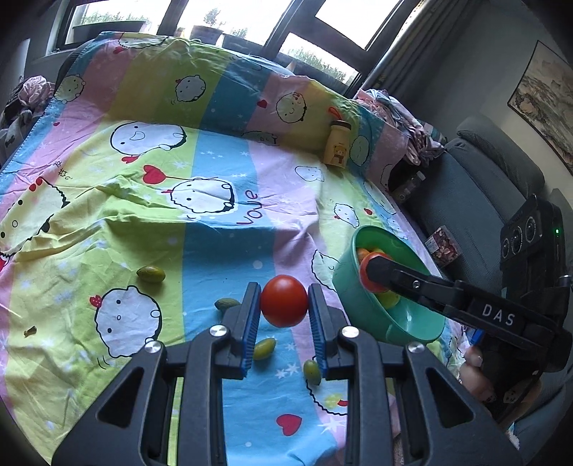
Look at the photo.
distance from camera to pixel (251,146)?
~477 mm
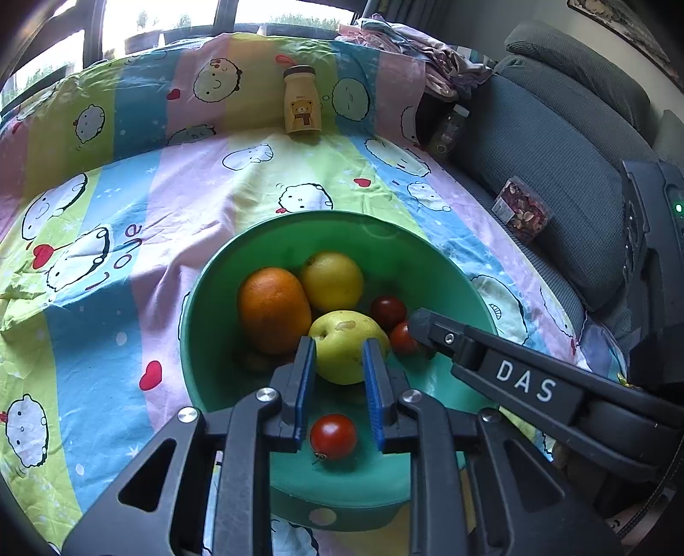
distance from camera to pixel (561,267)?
~445 mm
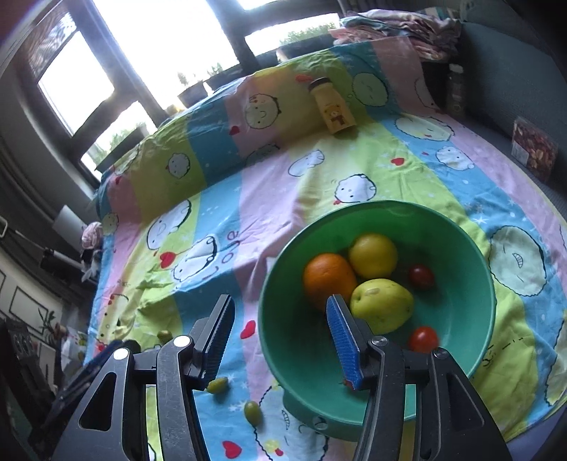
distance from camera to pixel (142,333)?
~302 mm
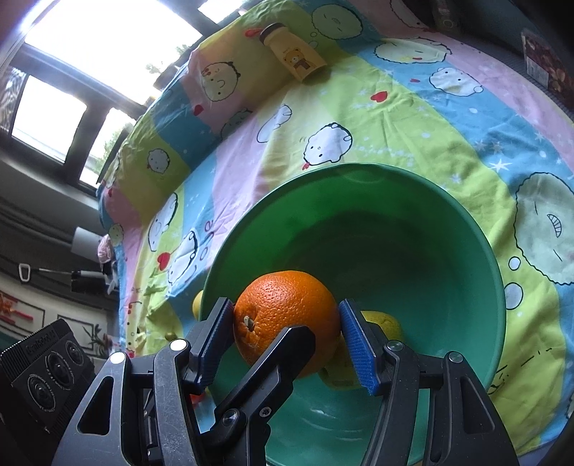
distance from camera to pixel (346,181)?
~151 mm
